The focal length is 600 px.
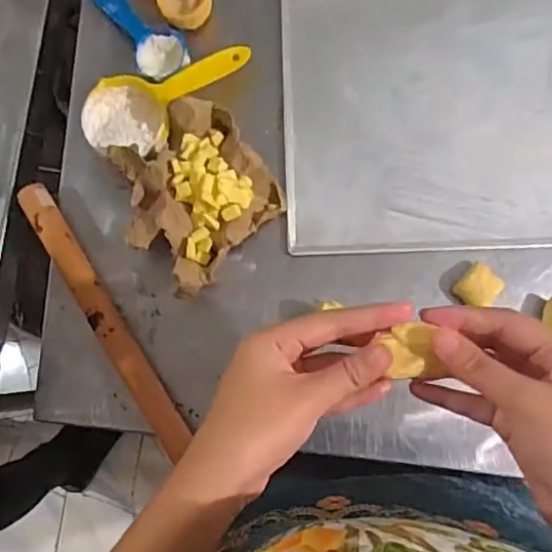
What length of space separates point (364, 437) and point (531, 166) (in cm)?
28.7

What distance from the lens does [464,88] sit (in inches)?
22.63

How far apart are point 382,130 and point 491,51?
0.118 m

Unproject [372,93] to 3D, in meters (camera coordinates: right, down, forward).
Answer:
(0.087, -0.164, 0.575)

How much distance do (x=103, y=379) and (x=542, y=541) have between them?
0.385 m

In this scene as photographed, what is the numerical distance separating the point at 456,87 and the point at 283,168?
0.171 meters

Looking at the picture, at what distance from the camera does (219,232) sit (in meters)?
0.540

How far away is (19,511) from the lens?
0.970 meters

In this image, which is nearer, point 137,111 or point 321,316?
point 321,316

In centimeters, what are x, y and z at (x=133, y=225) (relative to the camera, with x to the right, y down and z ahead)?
(-12.6, -4.3, 53.5)

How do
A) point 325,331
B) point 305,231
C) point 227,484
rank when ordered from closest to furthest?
point 227,484
point 325,331
point 305,231

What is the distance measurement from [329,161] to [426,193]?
0.305 feet

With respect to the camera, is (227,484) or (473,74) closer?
(227,484)

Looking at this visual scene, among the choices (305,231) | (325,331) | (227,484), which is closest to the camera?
(227,484)

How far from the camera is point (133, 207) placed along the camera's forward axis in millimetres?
556

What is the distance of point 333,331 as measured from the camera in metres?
0.339

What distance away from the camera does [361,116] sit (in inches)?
22.59

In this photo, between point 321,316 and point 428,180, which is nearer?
point 321,316

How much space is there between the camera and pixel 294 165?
569mm

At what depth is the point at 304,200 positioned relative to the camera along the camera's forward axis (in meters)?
0.565

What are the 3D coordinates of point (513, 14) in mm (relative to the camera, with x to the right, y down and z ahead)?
(211, -230, 576)

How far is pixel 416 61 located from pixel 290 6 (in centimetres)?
12.6

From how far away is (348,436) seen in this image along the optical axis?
537 mm
